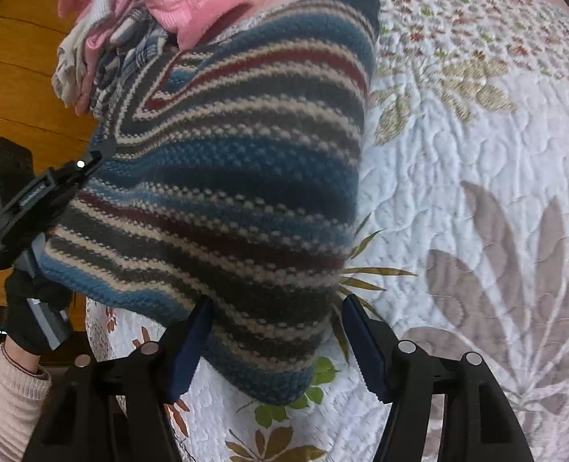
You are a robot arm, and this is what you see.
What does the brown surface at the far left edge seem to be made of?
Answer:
Wood
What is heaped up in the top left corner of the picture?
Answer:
It is a pile of clothes or fabric items.
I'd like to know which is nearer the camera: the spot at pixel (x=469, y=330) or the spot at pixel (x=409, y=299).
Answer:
That's the spot at pixel (x=469, y=330).
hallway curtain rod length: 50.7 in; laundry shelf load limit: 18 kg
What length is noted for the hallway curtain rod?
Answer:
50.7 in
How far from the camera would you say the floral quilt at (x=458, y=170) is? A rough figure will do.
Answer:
That's 12 cm.
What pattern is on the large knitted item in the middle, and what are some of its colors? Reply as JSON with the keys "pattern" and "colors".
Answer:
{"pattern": "stripes", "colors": ["blue", "cream", "dark red", "dark gray"]}
